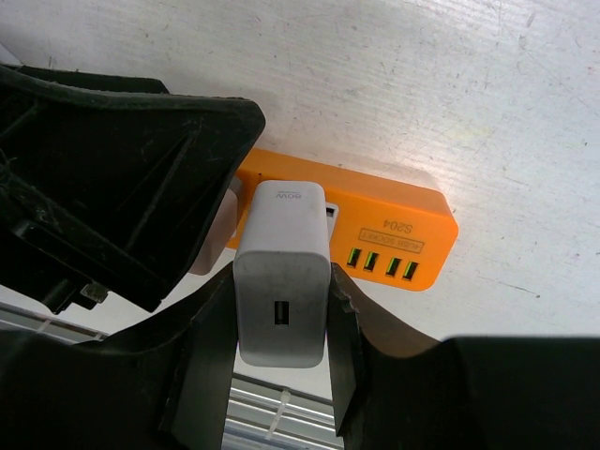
Does the white plug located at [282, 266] measure under 0.5 inches across? Answer: No
is the white plug left or right of the power strip in this picture? Answer: Left
Which way does the white plug need to move relative to the camera to reach the power strip, farther or closer? Answer: Farther
